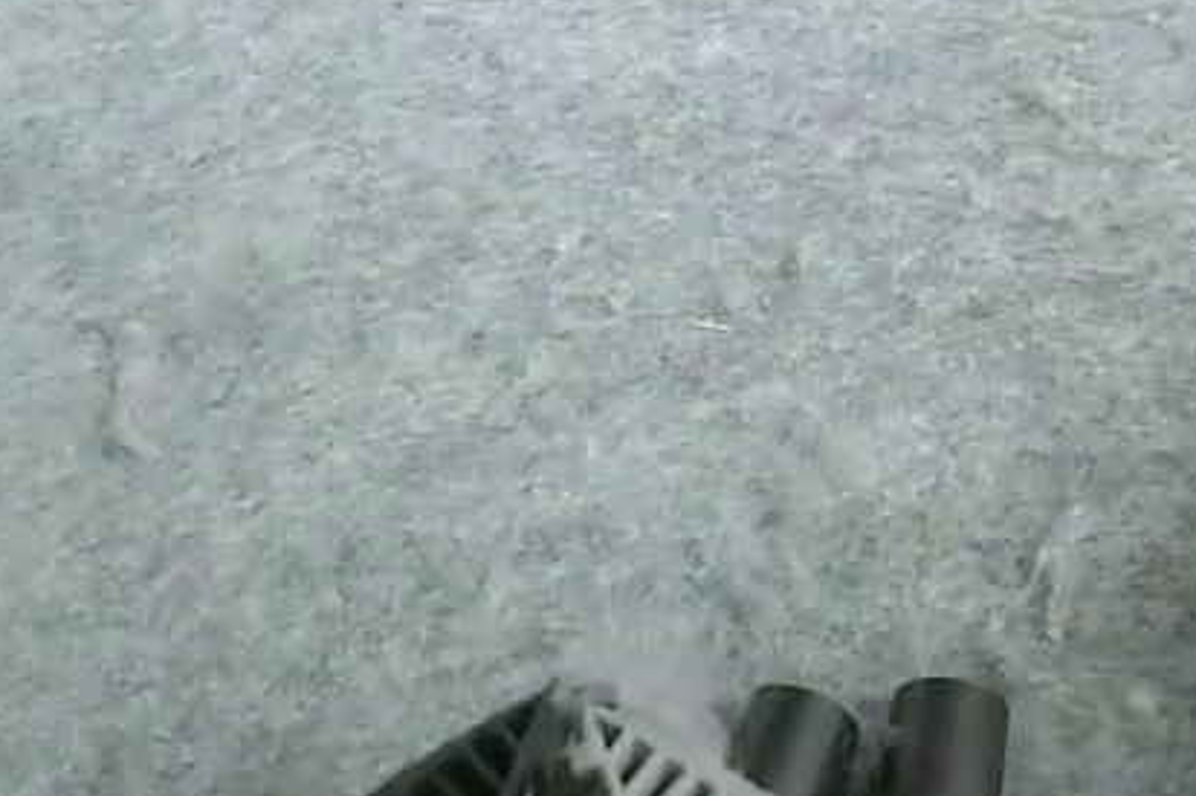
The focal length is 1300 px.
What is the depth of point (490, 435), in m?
0.260
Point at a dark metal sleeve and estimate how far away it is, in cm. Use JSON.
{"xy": [797, 739], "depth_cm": 19.3}
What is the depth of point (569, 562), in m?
0.238
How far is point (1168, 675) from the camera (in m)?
0.208
